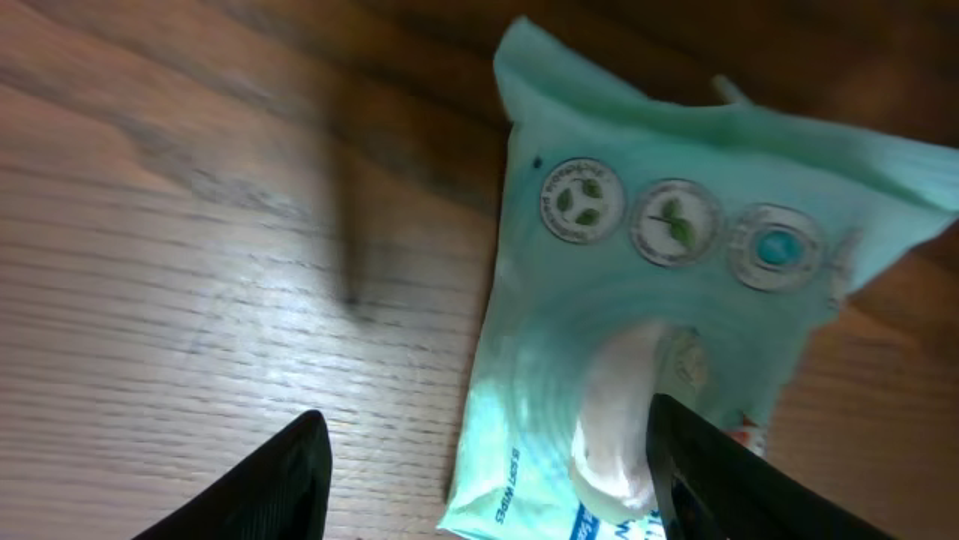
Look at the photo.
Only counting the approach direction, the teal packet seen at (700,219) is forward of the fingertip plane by 0.028 m.
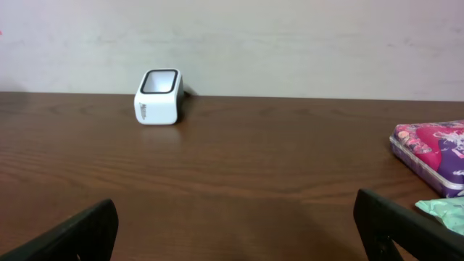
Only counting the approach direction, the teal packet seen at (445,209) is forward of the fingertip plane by 0.139 m.
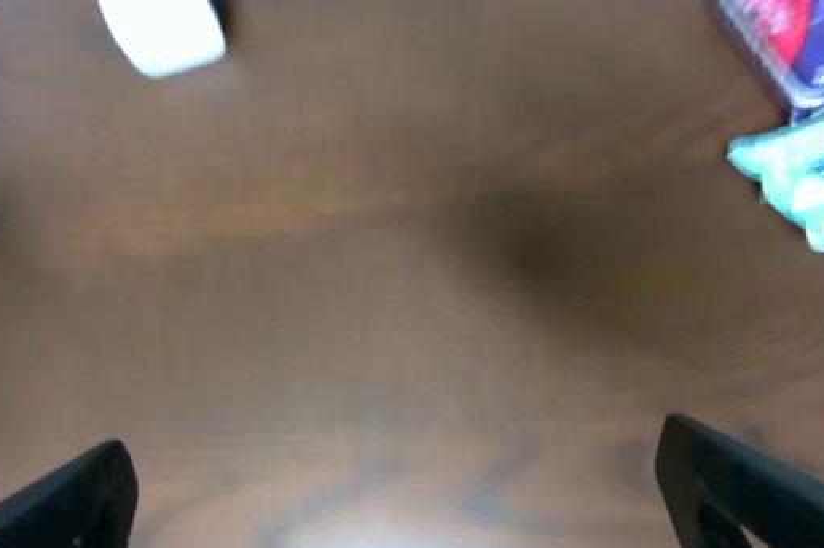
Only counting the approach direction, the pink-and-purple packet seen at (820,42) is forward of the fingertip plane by 0.289 m.
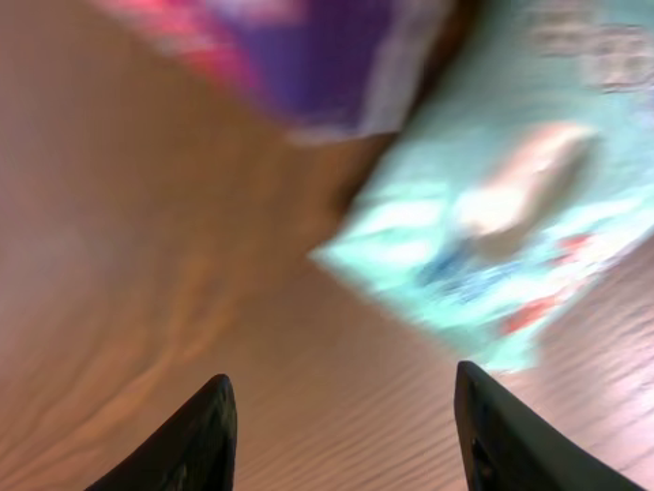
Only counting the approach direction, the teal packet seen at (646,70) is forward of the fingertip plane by 0.056 m.
